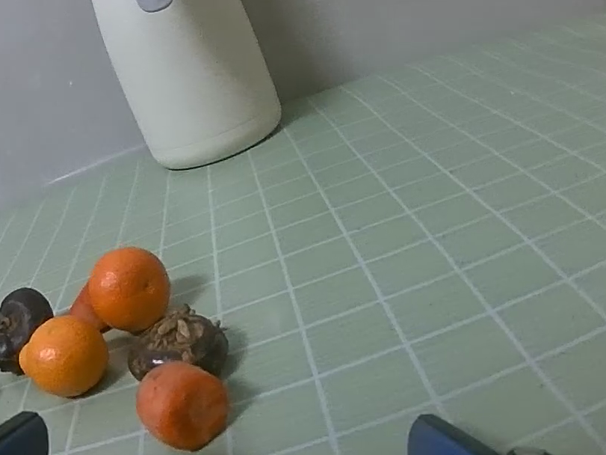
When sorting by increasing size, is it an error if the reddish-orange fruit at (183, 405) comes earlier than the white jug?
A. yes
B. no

B

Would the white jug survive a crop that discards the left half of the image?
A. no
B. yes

A

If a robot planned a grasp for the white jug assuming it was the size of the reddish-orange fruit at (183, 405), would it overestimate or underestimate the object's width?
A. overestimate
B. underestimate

B

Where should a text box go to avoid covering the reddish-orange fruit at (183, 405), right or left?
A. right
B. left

A

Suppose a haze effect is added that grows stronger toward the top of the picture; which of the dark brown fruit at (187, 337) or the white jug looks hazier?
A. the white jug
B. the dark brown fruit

A

